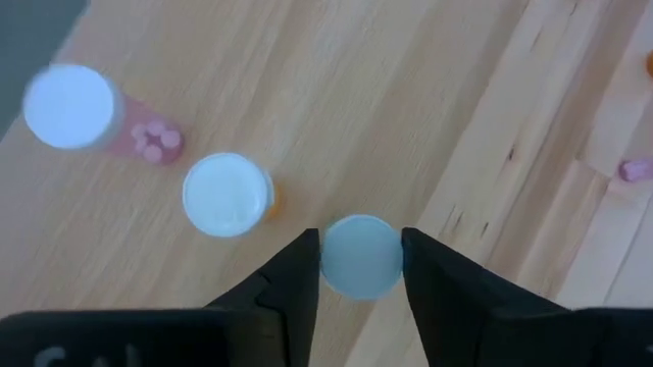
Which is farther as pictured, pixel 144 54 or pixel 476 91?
pixel 476 91

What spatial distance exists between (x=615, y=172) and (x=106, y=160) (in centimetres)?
42.2

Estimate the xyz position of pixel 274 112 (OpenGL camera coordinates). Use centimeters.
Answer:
(-2.7, 3.6, -16.2)

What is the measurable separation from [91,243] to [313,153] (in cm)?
11.4

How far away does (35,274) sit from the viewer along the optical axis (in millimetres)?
153

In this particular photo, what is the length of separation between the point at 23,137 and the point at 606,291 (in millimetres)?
459

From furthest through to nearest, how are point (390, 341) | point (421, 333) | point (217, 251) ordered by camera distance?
point (390, 341)
point (217, 251)
point (421, 333)

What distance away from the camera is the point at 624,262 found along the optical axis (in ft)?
1.042

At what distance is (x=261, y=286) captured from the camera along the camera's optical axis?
6.7 cm

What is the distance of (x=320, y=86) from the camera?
0.163 m

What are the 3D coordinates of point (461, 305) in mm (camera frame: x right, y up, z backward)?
(27, -24, -66)

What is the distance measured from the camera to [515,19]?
32.6 centimetres

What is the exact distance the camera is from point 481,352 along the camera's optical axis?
60mm

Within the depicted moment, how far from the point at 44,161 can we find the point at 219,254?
9.5cm

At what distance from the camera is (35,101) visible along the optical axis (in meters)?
0.098

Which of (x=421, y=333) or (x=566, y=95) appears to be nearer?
(x=421, y=333)

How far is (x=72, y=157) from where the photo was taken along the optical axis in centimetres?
15.6
